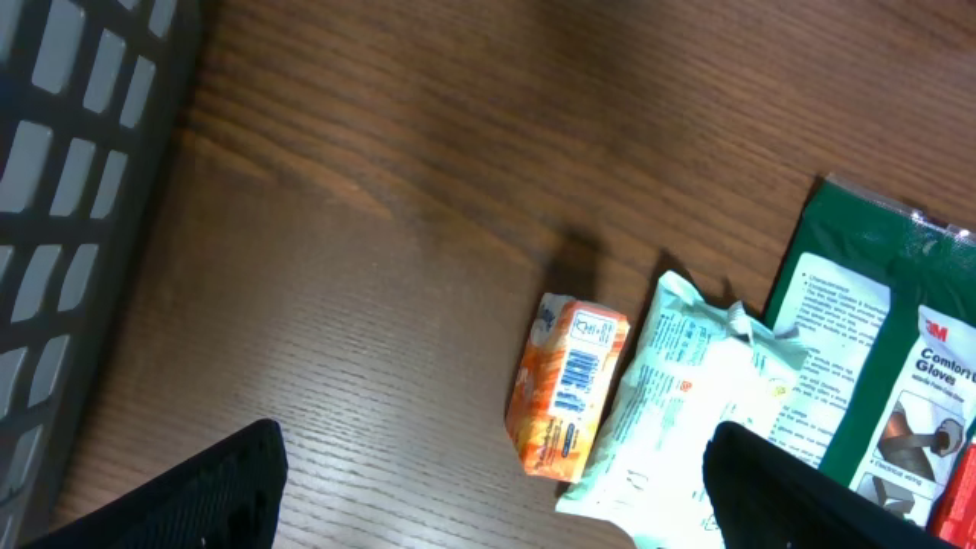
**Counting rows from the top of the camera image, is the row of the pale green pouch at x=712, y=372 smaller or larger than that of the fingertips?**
smaller

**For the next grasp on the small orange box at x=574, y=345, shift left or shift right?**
right

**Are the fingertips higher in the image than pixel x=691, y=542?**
yes

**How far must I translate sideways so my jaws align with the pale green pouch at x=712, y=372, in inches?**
right by 4.1 inches

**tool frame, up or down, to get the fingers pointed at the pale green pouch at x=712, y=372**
down

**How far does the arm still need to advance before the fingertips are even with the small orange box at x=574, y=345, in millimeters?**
approximately 99 millimeters

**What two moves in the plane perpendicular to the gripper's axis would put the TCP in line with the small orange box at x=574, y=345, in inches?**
right by 1.3 inches and down by 1.7 inches

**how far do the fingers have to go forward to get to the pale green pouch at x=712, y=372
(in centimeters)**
approximately 11.9 centimeters

